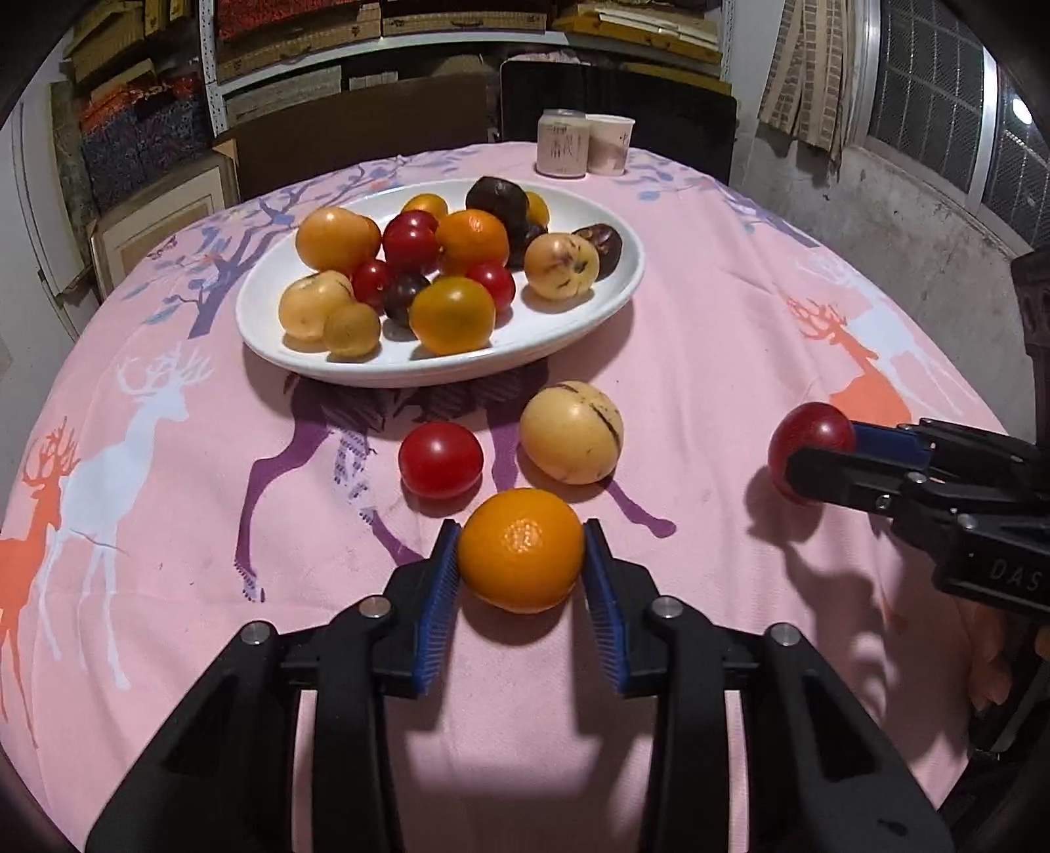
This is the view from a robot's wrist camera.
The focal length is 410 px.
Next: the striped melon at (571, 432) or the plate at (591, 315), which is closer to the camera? striped melon
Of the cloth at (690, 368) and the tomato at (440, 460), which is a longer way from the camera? cloth
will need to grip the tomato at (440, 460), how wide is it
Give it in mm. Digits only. 31
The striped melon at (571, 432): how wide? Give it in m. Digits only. 0.039
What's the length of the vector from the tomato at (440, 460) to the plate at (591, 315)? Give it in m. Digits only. 0.087
